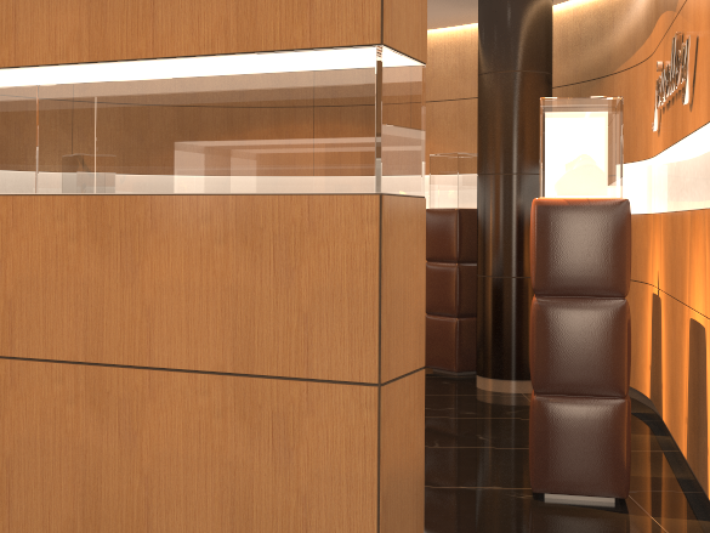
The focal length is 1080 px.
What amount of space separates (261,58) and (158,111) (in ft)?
1.20

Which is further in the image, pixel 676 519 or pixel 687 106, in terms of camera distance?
pixel 687 106

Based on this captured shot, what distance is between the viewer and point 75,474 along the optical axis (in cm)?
329

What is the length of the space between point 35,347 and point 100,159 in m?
0.63

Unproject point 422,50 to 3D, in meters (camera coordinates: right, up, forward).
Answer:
(0.20, 0.65, 3.22)

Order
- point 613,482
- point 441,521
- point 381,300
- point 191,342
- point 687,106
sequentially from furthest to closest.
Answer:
point 687,106, point 613,482, point 441,521, point 191,342, point 381,300

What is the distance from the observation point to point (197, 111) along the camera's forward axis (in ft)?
10.2

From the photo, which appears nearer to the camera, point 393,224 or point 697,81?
point 393,224

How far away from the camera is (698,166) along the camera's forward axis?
18.1 ft

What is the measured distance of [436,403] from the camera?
827 cm

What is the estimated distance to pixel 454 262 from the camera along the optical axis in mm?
9726

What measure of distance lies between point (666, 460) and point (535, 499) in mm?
1319

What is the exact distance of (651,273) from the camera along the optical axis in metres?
7.93

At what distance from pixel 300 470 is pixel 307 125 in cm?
96

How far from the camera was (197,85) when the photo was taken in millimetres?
3098

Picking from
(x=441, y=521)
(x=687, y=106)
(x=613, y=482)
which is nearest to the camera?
(x=441, y=521)

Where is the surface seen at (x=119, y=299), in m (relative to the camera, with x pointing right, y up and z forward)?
(-0.71, -0.10, 3.21)

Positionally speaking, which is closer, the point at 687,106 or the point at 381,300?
the point at 381,300

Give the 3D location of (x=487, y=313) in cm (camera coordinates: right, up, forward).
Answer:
(108, -38, 893)

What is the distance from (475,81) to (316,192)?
788 cm

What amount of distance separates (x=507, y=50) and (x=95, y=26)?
5979 millimetres

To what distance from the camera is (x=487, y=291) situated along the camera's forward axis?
8.92 m

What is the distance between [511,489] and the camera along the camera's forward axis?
5.67 m
